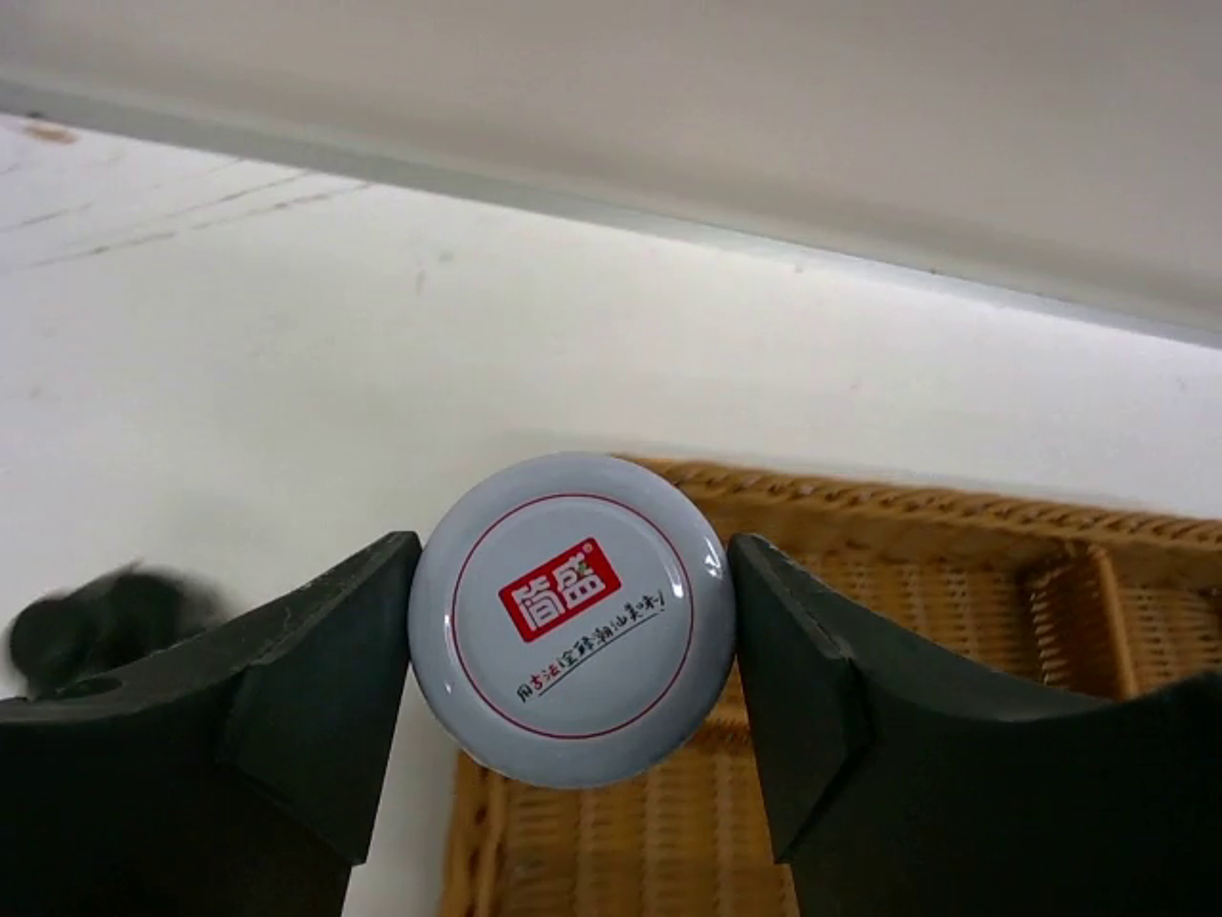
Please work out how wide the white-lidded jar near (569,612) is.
about 5.9 cm
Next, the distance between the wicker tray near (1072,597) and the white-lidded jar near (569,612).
about 31.1 cm
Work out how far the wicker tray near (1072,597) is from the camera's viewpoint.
about 34.5 cm
